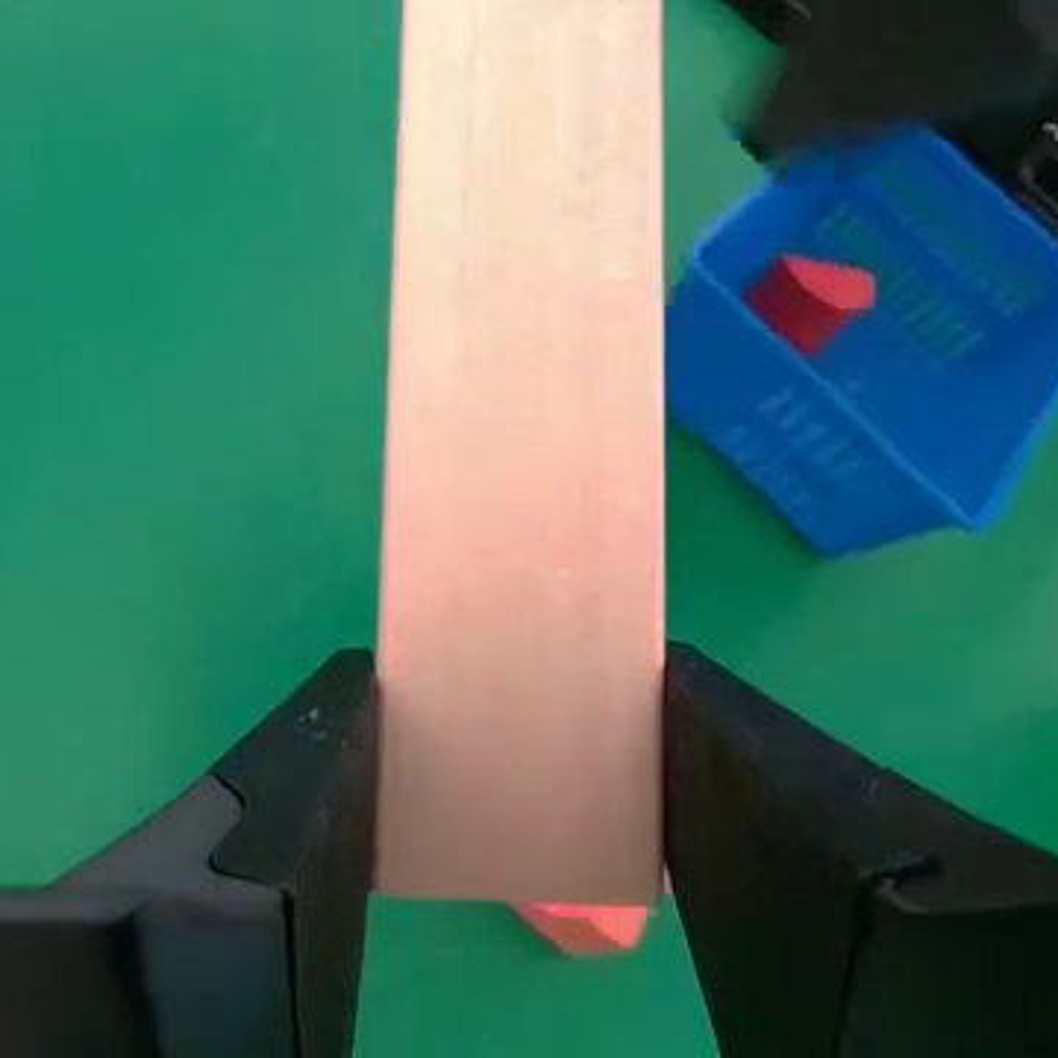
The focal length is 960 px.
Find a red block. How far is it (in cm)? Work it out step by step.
Pixel: (806, 295)
Opposite edges: (778, 258), (845, 325)
Size in pixels = sqrt((845 - 778)^2 + (325 - 258)^2) = 95 px
Physical size ≈ 3.1 cm
Distance from the camera = focal length * physical size / size in pixels = 960 * 3.1 / 95 = 31.3 cm
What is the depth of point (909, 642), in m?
0.303
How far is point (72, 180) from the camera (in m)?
0.275
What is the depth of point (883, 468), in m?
0.260
